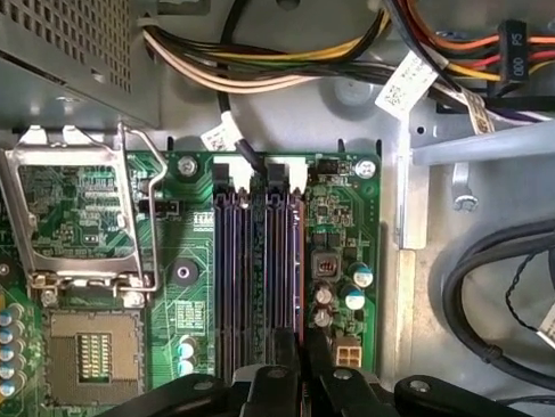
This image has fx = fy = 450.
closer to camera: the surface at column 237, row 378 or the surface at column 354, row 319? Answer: I'd say the surface at column 237, row 378.
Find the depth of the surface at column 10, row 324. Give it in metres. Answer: That's 0.181 m.
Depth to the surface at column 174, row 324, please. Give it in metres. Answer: 0.187 m.
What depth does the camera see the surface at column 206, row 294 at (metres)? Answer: The depth is 0.186 m.
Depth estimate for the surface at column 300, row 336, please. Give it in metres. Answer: It's about 0.171 m away.
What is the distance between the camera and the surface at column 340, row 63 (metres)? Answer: That's 0.181 m.
